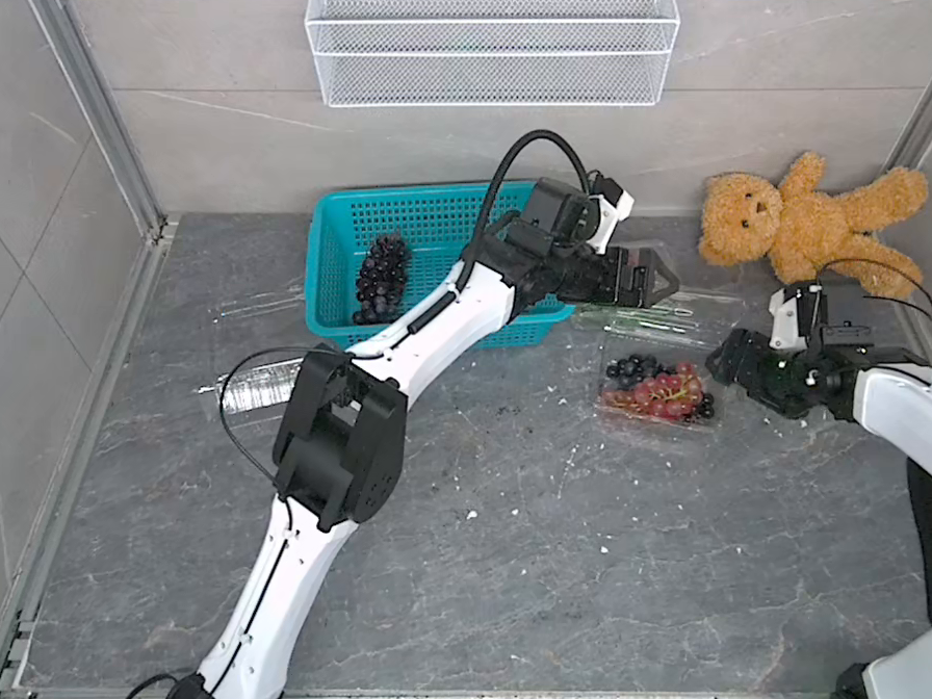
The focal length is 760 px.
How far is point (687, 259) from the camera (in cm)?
117.9
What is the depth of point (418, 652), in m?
0.819
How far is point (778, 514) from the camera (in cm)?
92.2
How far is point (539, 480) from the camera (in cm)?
94.8
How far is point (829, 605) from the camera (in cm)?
85.3
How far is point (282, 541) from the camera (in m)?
0.627
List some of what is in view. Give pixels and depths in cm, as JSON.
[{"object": "white wire mesh shelf", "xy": [376, 47], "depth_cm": 90.0}]
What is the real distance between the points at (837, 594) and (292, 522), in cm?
62.9
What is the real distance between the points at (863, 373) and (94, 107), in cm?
101.7
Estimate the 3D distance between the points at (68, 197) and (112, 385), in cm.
26.6
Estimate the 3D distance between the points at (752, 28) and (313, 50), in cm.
57.9
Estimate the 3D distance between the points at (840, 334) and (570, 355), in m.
0.398
